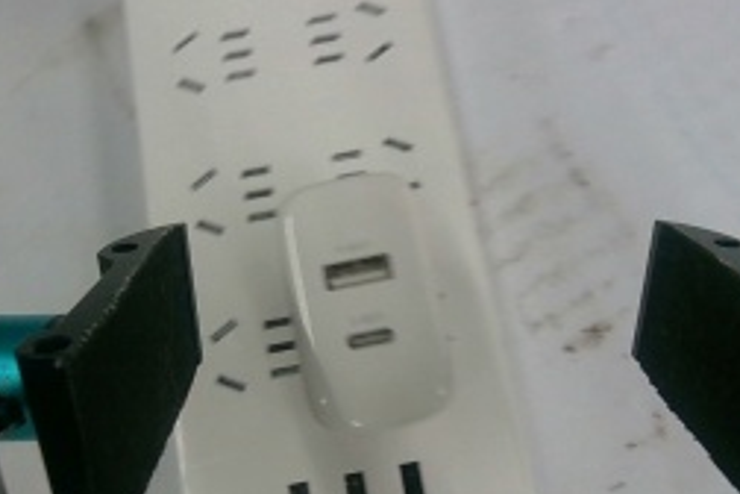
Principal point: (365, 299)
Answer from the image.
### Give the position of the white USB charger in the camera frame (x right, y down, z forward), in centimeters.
(0.1, 0.4, 16.6)

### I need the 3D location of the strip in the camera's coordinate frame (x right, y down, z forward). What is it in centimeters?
(-0.9, -4.8, 17.6)

